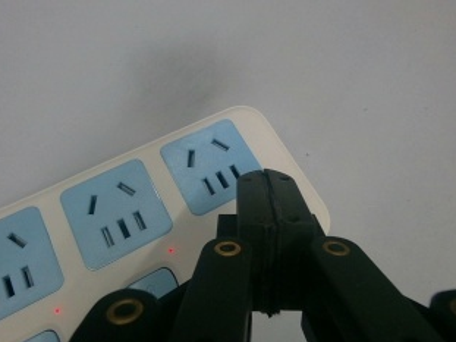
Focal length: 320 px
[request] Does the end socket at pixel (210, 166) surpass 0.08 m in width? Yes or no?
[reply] No.
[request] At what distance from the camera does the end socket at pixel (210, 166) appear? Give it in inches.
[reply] 5.1 in.
